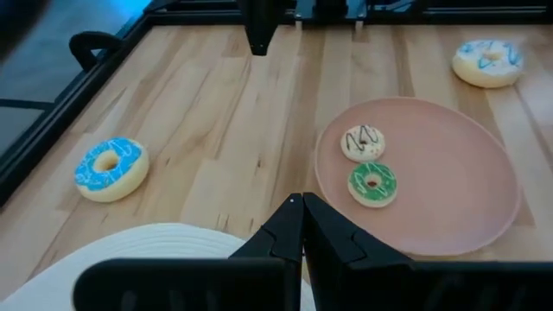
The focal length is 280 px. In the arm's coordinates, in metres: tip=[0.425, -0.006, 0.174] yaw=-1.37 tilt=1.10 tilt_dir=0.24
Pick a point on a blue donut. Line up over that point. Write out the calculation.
Blue donut: pixel (91, 178)
Spot straight below the gripper: below the image
Gap right in the image ≈ -0.230 m
Gap up in the image ≈ 0.134 m
Image right, in the arm's axes = (cos(yaw), sin(yaw)) = (cos(-1.37), sin(-1.37)) = (0.199, -0.980)
Image up, in the arm's axes = (-sin(yaw), cos(yaw)) = (0.980, 0.199)
Move = gap right × image right + gap up × image up = -0.230 × (0.199, -0.980) + 0.134 × (0.980, 0.199) = (0.086, 0.252) m
New position = tip + move = (0.425, -0.006) + (0.086, 0.252) = (0.511, 0.246) m
Distance to move = √(0.086² + 0.252²) = 0.266 m
Lined up before the move (within 0.02 m)? 0.266 ≥ 0.02, so no
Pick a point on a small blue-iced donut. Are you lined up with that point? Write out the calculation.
Small blue-iced donut: pixel (112, 168)
Spot straight below the gripper: below the image
Gap right in the image ≈ -0.214 m
Gap up in the image ≈ 0.150 m
Image right, in the arm's axes = (cos(yaw), sin(yaw)) = (cos(-1.37), sin(-1.37)) = (0.199, -0.980)
Image up, in the arm's axes = (-sin(yaw), cos(yaw)) = (0.980, 0.199)
Move = gap right × image right + gap up × image up = -0.214 × (0.199, -0.980) + 0.150 × (0.980, 0.199) = (0.104, 0.240) m
New position = tip + move = (0.425, -0.006) + (0.104, 0.240) = (0.529, 0.234) m
Distance to move = √(0.104² + 0.240²) = 0.262 m
Lined up (within 0.02 m)? 0.262 ≥ 0.02, so no
